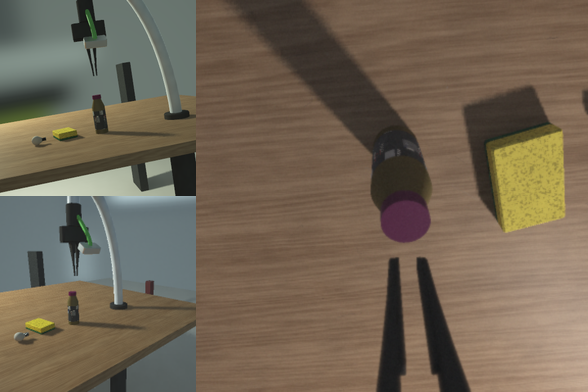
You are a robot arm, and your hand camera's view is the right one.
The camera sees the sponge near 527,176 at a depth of 290 mm.
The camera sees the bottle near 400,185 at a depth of 194 mm.
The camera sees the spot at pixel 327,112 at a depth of 280 mm.
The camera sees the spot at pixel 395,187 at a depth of 193 mm.
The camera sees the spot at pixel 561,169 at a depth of 287 mm.
